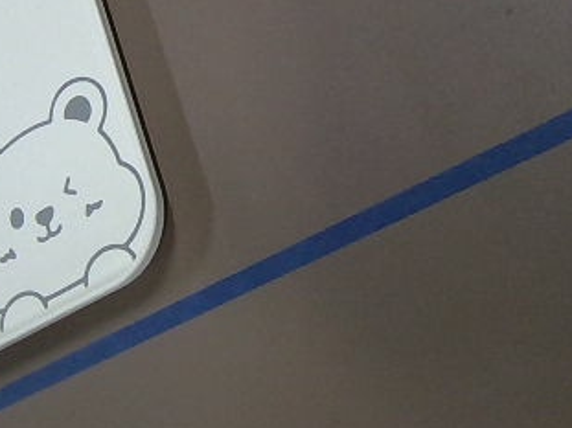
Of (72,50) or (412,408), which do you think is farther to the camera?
(72,50)

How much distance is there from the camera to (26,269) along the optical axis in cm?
42.3

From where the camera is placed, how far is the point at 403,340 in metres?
0.329

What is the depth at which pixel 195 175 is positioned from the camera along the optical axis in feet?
1.258

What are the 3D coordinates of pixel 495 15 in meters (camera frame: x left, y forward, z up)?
(-0.081, 0.323, 0.077)

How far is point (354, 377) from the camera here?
338 millimetres

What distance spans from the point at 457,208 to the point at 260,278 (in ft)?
0.297

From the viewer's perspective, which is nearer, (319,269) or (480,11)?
(480,11)

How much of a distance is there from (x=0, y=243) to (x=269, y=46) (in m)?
0.172

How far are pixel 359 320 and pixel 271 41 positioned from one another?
12.8 centimetres

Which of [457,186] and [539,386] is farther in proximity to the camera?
[457,186]

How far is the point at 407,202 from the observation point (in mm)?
334

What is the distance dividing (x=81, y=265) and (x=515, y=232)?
204 millimetres

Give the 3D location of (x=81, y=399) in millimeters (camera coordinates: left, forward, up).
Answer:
(93, 402, -85)

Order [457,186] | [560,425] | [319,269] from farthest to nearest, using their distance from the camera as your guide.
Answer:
[319,269]
[457,186]
[560,425]

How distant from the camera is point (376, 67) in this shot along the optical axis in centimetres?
34.6

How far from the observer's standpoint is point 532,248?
30.9cm

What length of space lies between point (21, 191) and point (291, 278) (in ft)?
0.520

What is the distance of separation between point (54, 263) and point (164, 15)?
0.425 ft

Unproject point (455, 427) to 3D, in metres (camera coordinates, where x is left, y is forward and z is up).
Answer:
(-0.062, 0.317, -0.078)

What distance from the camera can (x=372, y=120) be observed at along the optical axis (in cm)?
34.4

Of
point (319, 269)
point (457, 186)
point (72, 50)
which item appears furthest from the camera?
point (72, 50)

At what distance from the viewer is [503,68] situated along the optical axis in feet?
1.049
